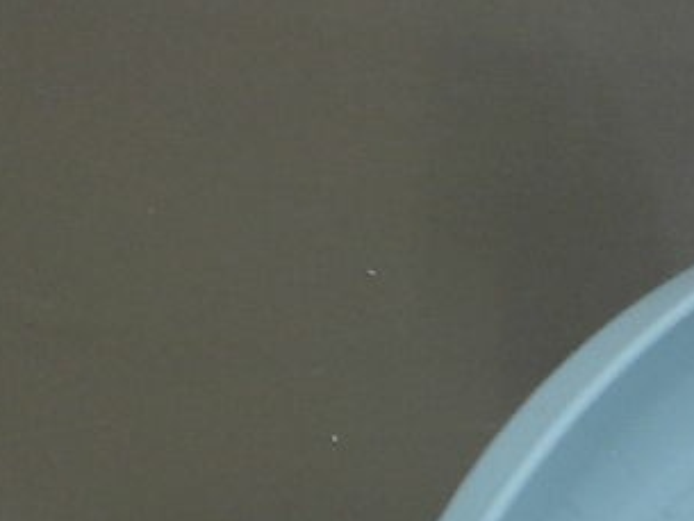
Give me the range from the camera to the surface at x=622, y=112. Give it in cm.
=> 26.6 centimetres
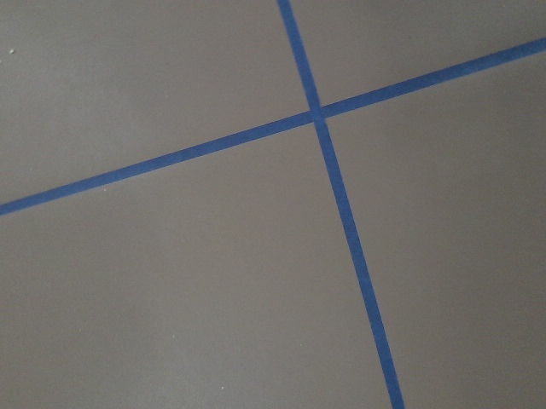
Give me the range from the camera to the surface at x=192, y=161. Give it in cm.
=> 34.7 centimetres
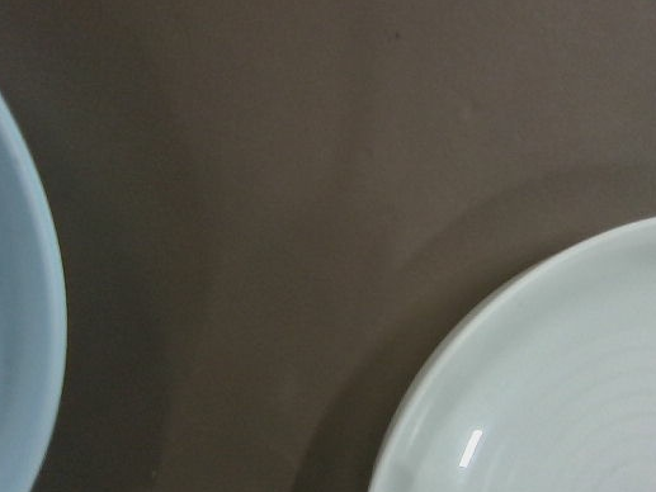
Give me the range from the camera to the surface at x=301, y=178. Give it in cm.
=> 14.2 centimetres
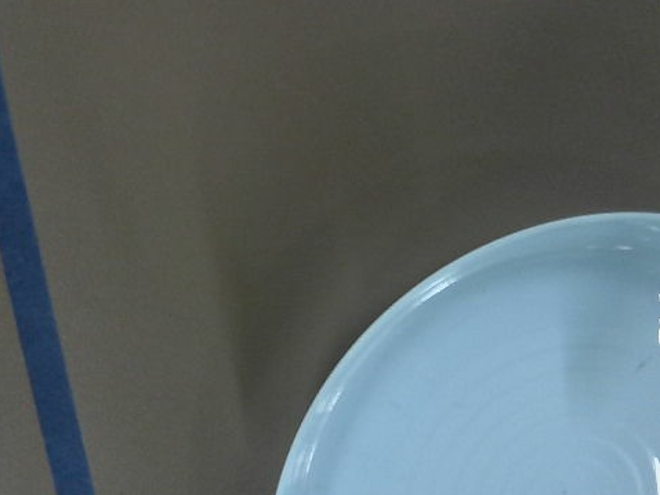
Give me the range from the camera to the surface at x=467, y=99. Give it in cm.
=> 18.2 centimetres
